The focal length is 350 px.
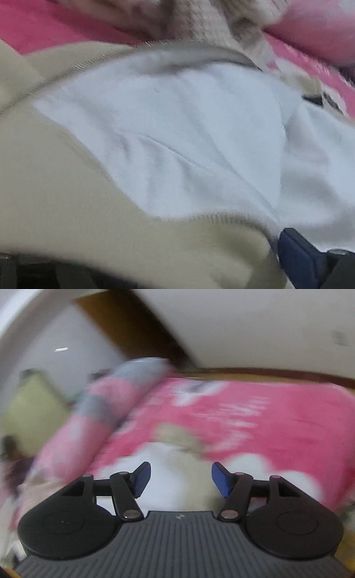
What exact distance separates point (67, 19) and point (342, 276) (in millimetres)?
360

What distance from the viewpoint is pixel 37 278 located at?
0.279 feet

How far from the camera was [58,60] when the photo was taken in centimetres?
25.1

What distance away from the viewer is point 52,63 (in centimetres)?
24.7

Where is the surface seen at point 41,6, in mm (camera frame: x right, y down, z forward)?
(-150, -148, 339)

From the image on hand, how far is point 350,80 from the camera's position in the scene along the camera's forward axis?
947 millimetres

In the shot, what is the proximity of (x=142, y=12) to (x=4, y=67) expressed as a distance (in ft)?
0.651

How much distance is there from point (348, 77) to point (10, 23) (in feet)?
3.087

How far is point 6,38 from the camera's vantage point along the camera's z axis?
0.272 meters

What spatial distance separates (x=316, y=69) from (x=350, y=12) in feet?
0.579

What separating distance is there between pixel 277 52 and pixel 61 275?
674 millimetres

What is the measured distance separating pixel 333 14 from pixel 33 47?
0.687m

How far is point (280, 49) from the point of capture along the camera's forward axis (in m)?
0.699

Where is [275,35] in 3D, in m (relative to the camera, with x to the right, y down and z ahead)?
(0.220, -0.247, 0.743)

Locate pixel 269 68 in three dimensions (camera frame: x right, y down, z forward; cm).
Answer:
(15.9, -13.3, 58.4)

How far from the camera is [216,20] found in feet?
1.285

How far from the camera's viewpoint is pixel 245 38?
1.717ft

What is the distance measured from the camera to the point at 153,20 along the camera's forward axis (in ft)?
1.253
